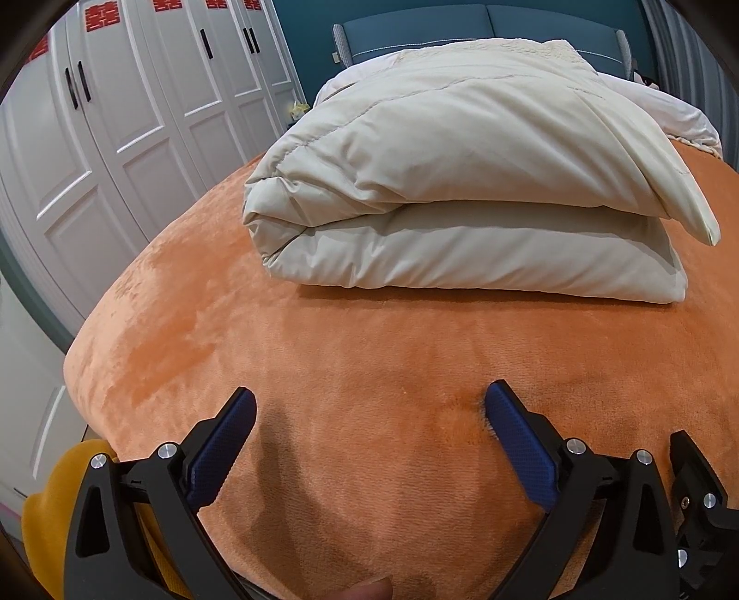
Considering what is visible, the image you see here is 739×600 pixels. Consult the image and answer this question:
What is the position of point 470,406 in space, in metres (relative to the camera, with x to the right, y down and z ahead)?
(0.041, 0.041, 0.112)

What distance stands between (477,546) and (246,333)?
170 mm

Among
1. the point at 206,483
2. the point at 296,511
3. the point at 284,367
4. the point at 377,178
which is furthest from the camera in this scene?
the point at 284,367

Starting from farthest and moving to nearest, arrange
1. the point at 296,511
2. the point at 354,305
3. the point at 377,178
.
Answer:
the point at 354,305 > the point at 377,178 > the point at 296,511

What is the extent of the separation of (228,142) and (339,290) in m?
1.563

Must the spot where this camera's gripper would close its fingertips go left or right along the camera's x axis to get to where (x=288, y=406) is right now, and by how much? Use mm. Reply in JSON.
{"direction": "left", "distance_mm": 41}

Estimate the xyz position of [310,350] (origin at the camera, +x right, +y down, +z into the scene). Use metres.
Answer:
(-0.034, 0.021, 0.151)

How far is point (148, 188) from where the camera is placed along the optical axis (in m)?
0.840

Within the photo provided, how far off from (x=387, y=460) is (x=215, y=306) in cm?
17.4

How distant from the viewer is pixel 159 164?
2.814 feet

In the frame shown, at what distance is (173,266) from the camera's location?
286mm

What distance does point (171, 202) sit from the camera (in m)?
0.970

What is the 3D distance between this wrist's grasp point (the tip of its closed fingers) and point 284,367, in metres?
0.051

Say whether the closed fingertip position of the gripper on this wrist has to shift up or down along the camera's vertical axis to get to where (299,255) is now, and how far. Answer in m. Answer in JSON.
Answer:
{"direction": "up", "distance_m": 0.066}

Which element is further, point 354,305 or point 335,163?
point 354,305

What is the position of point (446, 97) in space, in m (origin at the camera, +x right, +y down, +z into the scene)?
(0.031, -0.090, 0.094)

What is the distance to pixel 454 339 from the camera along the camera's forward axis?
0.451 feet

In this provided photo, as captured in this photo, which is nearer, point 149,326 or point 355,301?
point 355,301

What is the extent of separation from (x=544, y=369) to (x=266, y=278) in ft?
0.641

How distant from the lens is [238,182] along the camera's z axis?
1.588 feet

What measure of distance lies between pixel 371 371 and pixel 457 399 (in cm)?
4.3

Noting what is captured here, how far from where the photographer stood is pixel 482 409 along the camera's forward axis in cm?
11.0

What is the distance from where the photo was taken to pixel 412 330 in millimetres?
147

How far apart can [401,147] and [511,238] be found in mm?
66

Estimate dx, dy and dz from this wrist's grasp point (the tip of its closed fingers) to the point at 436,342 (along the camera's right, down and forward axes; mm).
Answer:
(31, -19, 8)

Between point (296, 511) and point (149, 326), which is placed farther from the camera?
point (149, 326)

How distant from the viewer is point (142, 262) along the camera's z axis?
13.58 inches
